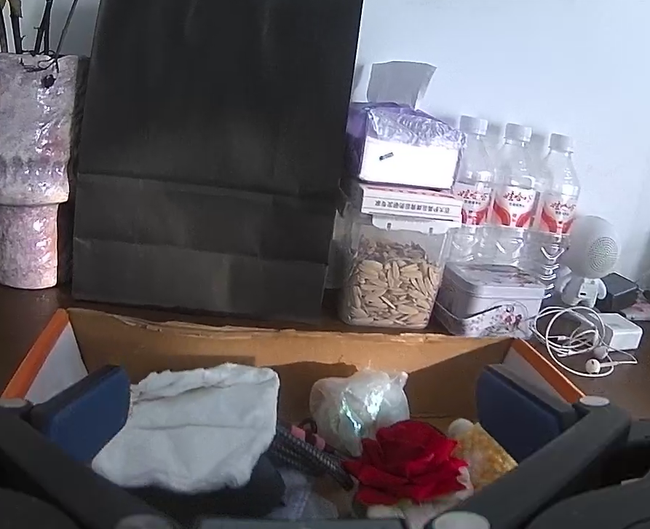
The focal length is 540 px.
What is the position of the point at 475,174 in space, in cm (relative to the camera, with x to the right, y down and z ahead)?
(17.7, -10.4, 61.5)

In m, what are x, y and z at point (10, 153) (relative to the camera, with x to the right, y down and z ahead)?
(-0.297, -0.102, 0.445)

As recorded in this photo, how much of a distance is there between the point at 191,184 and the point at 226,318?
0.14 meters

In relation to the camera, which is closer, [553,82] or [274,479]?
[274,479]

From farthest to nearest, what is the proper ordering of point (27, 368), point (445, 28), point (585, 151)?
1. point (585, 151)
2. point (445, 28)
3. point (27, 368)

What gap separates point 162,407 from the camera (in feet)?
0.73

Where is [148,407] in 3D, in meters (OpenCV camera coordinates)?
(-0.077, 0.063, 0.223)

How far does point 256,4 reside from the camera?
464mm

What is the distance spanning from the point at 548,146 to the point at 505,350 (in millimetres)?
345

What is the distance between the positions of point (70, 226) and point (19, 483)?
20.17 inches

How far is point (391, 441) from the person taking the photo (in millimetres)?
246

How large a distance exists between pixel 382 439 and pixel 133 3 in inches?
17.08

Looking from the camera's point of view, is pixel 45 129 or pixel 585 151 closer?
pixel 45 129

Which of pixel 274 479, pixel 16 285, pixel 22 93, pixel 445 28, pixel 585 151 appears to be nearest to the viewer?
pixel 274 479

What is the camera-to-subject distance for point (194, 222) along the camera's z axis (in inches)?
20.08

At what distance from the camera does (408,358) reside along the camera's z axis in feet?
1.26

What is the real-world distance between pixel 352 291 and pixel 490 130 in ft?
0.85

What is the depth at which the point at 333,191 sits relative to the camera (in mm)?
509

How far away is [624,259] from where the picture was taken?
0.72 meters

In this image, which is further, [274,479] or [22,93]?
[22,93]

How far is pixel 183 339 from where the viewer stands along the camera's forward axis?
34.8 centimetres

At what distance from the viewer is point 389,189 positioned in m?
0.49

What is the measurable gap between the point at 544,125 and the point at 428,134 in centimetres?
24.4
